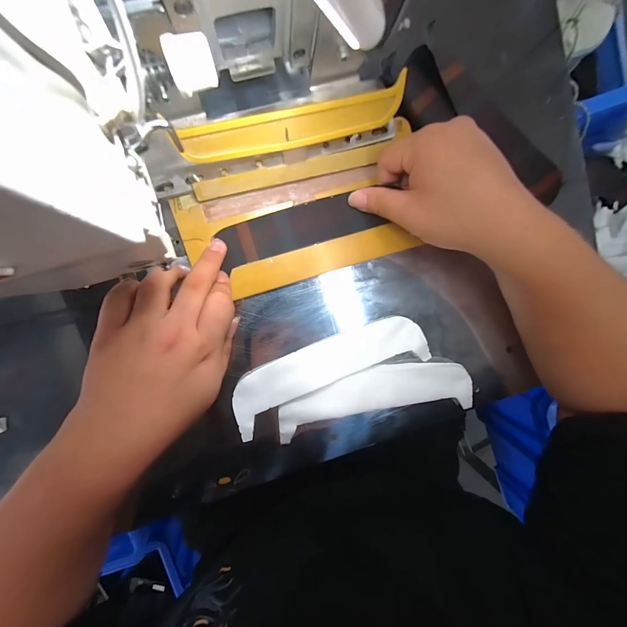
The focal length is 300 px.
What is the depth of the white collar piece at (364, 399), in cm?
29.0
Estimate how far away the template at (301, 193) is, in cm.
26.4
